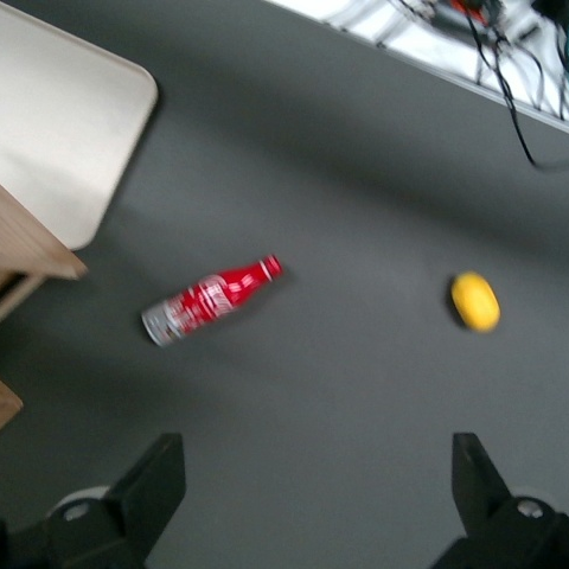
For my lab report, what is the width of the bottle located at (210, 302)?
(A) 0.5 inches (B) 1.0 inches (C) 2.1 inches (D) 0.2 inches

C

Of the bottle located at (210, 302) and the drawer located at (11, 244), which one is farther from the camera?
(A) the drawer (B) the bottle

B

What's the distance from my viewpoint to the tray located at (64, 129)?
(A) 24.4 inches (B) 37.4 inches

A

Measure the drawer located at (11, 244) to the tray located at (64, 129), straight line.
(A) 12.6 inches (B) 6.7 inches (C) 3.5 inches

A

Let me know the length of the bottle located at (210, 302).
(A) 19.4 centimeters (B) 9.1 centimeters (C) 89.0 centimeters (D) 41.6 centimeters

A

